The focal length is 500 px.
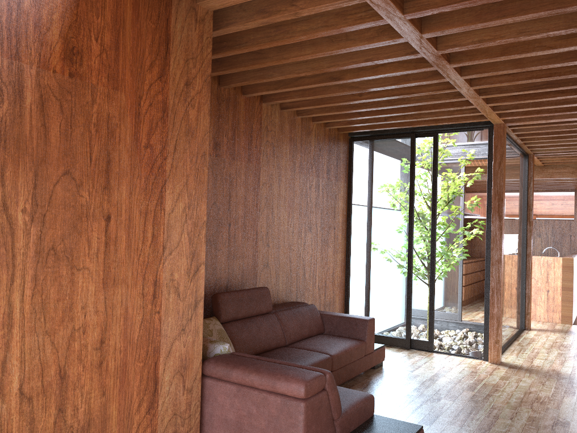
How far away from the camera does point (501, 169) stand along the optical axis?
4789 millimetres

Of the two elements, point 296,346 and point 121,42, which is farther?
point 296,346

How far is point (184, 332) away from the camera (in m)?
2.38

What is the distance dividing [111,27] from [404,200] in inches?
153

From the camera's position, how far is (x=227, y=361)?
2.52 metres

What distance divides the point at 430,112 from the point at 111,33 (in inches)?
131

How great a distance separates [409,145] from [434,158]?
0.30 m

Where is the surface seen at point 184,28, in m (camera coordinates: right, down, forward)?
(-0.48, -0.87, 2.36)

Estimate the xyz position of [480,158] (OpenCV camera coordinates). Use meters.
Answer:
(2.65, -0.80, 6.92)

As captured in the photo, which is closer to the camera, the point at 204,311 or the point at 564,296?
the point at 204,311

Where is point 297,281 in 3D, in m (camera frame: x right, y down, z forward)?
(0.08, 0.62, 4.81)

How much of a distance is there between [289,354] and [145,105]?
7.16 ft

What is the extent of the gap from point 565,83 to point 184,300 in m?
3.04

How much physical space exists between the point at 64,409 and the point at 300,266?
10.3 ft

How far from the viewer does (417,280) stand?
208 inches

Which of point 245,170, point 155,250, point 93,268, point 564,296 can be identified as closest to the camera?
point 93,268

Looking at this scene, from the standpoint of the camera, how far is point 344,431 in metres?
2.53

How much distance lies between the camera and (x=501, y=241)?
476cm

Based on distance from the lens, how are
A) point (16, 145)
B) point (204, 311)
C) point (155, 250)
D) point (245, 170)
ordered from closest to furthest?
point (16, 145)
point (155, 250)
point (204, 311)
point (245, 170)

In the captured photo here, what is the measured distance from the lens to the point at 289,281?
4691 millimetres

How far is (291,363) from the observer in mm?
2523

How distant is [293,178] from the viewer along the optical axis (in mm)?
4736

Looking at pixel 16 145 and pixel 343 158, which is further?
pixel 343 158
